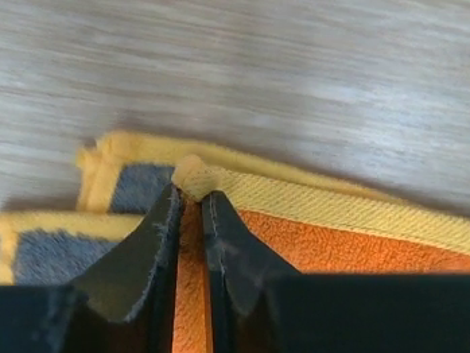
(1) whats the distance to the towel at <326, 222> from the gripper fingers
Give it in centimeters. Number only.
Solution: 4.3
